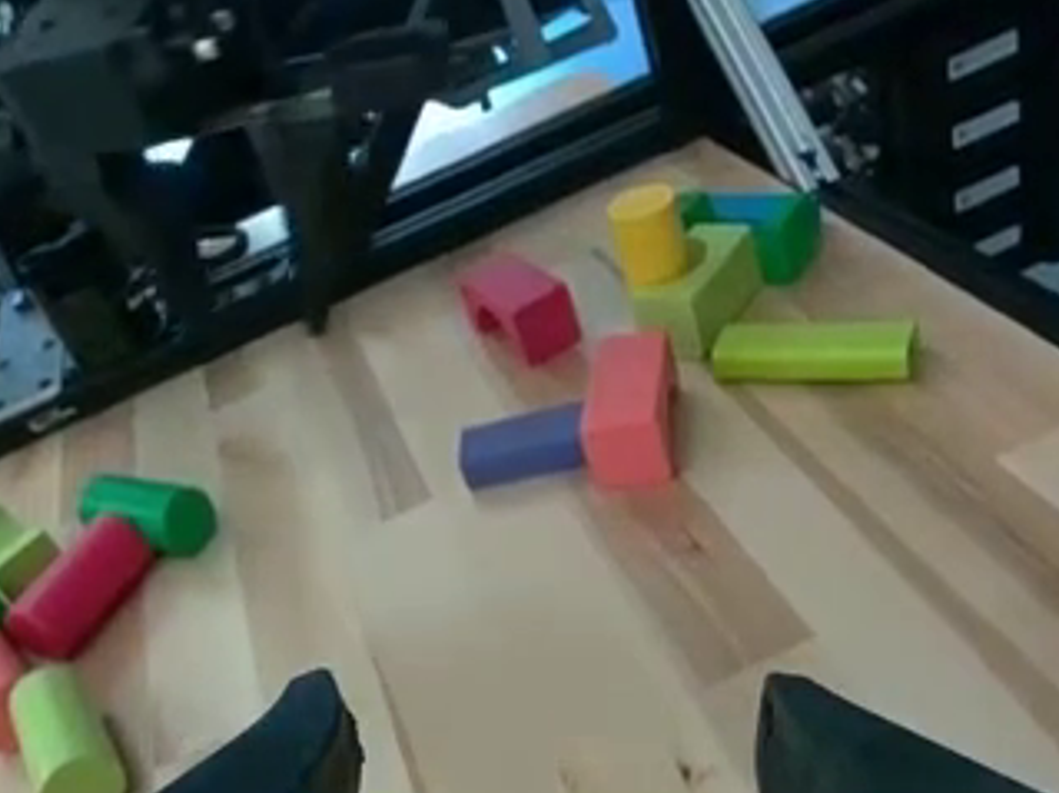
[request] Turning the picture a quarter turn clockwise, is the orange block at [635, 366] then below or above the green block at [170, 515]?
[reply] below
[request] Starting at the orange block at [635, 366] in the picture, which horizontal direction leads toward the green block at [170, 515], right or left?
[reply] left
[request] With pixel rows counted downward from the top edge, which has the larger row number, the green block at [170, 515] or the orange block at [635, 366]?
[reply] the green block
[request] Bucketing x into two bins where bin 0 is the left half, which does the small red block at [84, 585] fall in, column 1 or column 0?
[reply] column 0
